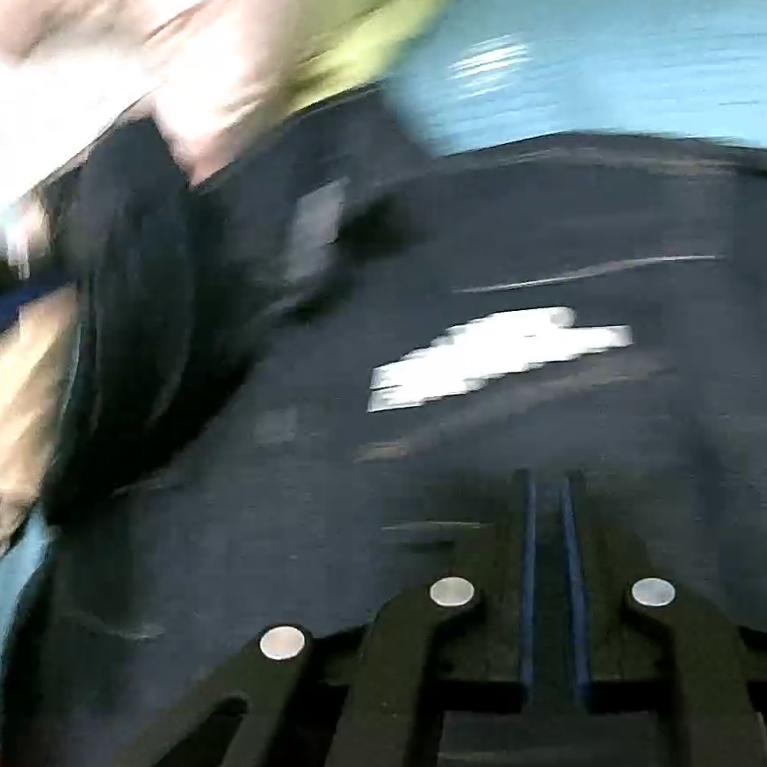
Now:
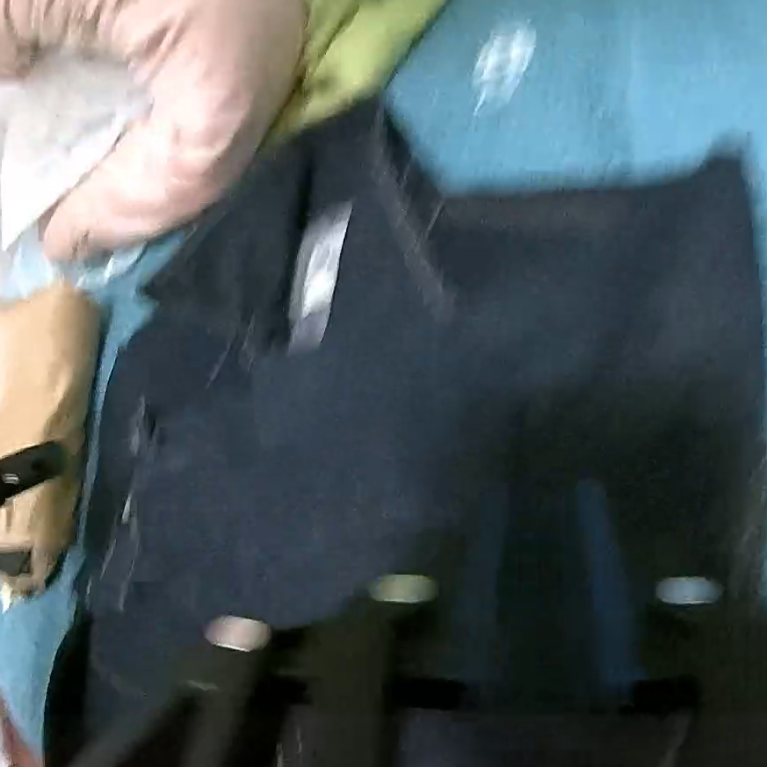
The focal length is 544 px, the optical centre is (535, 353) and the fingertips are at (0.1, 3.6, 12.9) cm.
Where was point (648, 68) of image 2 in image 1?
[612, 63]
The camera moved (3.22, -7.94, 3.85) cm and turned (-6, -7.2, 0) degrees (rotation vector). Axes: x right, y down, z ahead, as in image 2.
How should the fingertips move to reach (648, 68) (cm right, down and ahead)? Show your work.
Same point in image 1: (612, 63)
Lens distortion: too large to triangulate
Depth by eye ≈ 26.6 cm
Right of the camera ≈ 6.3 cm
Down from the camera ≈ -15.7 cm
Offset = (right, down, depth) - fingertips = (6.3, -15.7, 26.6) - (0.1, 3.6, 12.9) = (6.2, -19.3, 13.7) cm
Between the fingers? no
